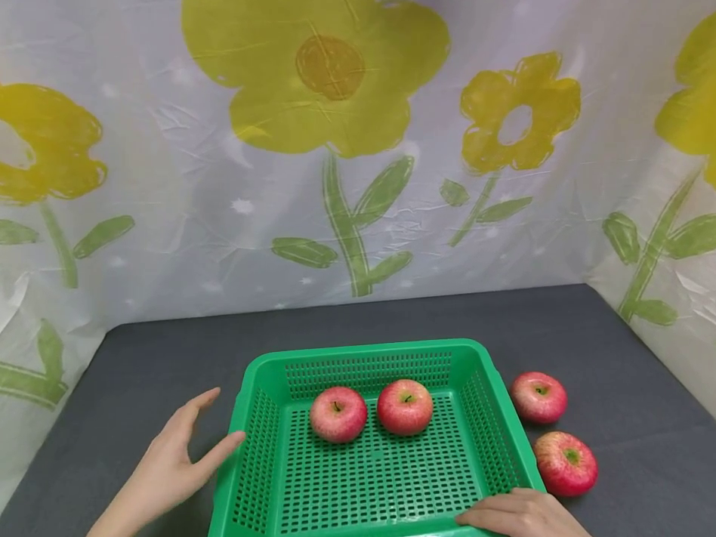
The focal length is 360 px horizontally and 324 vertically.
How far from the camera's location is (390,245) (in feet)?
2.129

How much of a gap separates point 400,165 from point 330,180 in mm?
105

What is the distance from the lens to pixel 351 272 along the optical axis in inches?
27.20

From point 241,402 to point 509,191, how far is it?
0.525 meters

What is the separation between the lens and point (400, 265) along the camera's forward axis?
2.207 feet

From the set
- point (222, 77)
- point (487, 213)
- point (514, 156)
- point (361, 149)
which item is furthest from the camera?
point (487, 213)

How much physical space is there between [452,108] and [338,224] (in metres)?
0.247

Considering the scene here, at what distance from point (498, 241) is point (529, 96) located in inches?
11.14

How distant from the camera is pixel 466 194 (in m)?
0.572

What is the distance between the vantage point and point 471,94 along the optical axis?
469mm

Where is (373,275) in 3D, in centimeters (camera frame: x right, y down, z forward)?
(3.0, 1.6, 69.8)

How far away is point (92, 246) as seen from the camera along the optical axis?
1.877 ft

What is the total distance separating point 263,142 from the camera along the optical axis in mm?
465

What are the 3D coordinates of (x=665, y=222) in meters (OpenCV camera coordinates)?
(0.510, -0.084, 0.558)

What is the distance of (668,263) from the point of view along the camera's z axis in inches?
21.70

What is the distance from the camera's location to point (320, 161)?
482 millimetres

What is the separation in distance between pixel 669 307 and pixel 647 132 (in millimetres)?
320

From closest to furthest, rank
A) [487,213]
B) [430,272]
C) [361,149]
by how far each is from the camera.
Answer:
1. [361,149]
2. [487,213]
3. [430,272]

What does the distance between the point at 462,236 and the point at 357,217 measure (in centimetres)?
19.9

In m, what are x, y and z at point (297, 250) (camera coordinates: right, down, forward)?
(-0.098, -0.033, 0.612)

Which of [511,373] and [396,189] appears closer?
[396,189]

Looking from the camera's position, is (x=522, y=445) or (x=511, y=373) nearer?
(x=522, y=445)

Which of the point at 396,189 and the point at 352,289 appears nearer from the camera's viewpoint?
the point at 396,189
